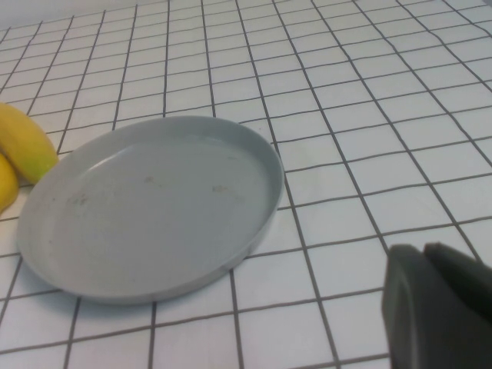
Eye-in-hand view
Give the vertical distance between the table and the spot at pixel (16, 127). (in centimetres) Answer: 3.6
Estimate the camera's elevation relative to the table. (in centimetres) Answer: 22.7
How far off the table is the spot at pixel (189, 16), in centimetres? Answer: 0.0
